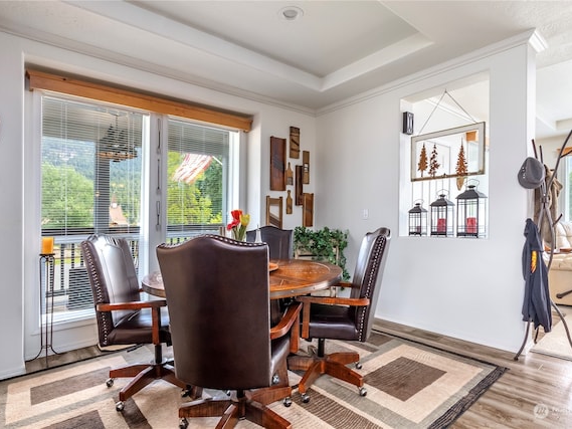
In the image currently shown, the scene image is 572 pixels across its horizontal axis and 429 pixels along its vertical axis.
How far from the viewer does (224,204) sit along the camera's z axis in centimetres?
394

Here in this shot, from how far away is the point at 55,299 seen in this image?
9.33 ft

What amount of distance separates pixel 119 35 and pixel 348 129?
8.55ft

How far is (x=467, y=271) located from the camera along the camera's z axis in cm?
300

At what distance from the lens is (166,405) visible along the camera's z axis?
6.42 ft

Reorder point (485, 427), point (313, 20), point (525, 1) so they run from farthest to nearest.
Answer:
point (313, 20) → point (525, 1) → point (485, 427)

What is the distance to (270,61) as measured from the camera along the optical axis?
130 inches

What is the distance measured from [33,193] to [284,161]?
2580mm

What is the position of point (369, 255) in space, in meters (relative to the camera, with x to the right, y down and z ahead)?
(0.53, 0.26, 2.09)

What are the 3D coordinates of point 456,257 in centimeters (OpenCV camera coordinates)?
(161, 41, 308)

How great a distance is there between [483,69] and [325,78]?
5.18 ft

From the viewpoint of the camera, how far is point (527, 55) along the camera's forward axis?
8.61ft

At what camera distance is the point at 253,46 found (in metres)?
3.11

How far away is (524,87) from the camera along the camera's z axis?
2.65 meters

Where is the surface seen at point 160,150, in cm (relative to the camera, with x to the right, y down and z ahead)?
(-129, -66, 338)

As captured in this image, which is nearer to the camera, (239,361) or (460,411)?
(239,361)

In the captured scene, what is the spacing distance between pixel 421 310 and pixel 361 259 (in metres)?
1.53

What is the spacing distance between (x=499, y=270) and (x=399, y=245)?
956 millimetres

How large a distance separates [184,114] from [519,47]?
3.08 meters

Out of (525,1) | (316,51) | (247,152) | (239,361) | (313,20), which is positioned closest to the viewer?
(239,361)

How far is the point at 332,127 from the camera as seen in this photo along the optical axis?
14.2ft

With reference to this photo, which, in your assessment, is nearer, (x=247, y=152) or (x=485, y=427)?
(x=485, y=427)

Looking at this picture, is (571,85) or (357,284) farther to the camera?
(571,85)
